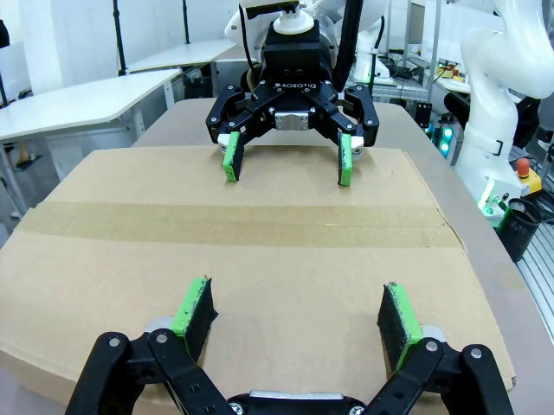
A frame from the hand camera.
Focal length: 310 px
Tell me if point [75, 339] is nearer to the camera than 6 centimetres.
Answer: no
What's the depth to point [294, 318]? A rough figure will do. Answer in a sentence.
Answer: In camera coordinates, point [294, 318] has a depth of 14 centimetres.
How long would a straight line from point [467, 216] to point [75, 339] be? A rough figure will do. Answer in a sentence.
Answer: The segment joining point [467, 216] and point [75, 339] has a length of 45 centimetres.
